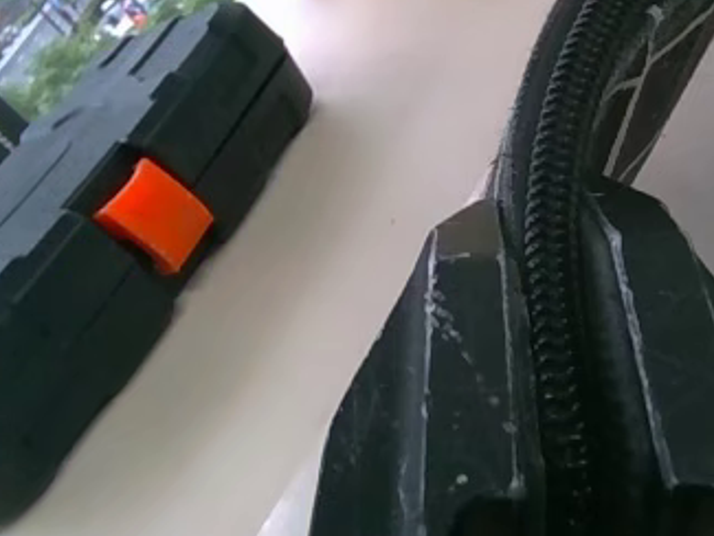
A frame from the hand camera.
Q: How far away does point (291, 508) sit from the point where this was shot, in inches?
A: 8.8
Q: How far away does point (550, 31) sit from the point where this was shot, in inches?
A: 3.7
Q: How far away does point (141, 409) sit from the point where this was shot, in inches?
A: 11.8
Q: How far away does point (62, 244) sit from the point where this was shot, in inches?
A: 11.7
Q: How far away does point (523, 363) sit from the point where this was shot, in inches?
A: 2.5
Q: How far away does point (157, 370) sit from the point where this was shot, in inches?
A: 12.3
